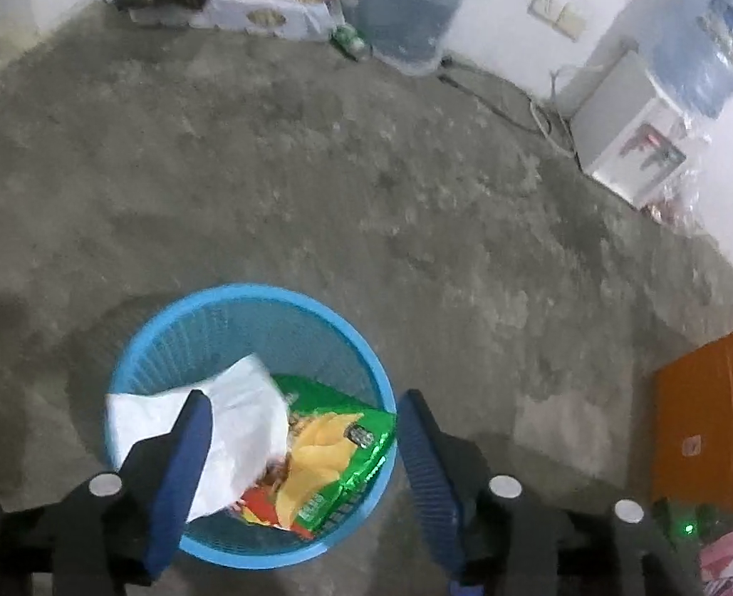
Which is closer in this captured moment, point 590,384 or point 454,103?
point 590,384

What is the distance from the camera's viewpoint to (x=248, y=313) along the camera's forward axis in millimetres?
405

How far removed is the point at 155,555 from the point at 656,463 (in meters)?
1.06

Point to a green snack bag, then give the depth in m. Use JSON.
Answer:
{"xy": [335, 458], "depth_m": 0.361}

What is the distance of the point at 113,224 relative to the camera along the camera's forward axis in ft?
1.95

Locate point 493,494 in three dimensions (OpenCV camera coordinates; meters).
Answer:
(0.026, 0.038, 0.078)

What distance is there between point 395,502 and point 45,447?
48.4cm

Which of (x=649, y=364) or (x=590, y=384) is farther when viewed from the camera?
(x=649, y=364)

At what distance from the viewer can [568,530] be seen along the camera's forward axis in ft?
0.24

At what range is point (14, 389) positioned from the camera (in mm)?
441

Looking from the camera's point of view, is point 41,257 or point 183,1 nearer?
point 41,257

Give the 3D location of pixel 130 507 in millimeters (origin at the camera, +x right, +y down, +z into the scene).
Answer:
(-43, 40, 68)

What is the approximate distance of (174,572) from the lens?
0.43m

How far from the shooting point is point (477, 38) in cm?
111.5

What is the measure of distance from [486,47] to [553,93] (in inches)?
10.54

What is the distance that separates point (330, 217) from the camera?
0.74 metres

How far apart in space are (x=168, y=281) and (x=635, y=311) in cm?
104.2

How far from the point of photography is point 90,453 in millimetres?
453
